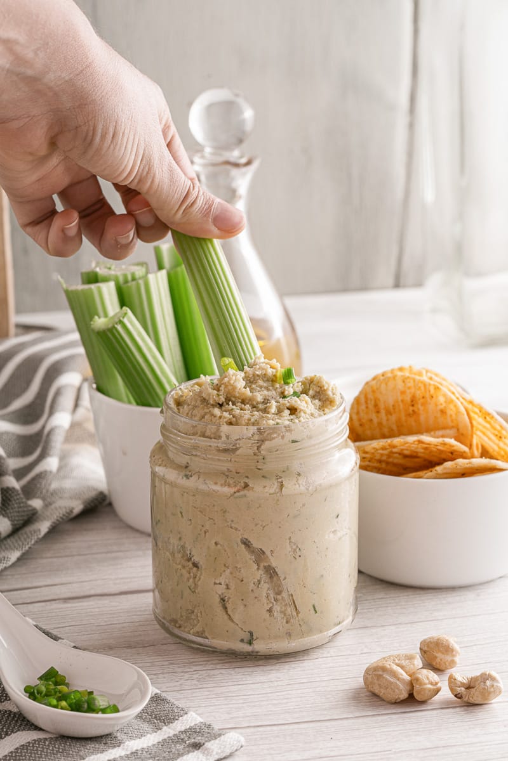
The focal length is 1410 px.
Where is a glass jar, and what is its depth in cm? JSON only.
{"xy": [255, 531], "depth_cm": 59.4}
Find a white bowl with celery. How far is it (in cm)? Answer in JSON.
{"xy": [152, 351], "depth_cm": 69.1}
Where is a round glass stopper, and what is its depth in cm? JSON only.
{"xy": [221, 119], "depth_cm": 77.7}
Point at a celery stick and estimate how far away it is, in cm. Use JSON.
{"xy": [217, 299], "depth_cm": 66.8}
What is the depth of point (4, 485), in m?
0.717
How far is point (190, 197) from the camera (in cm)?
67.3
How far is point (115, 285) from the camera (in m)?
0.728
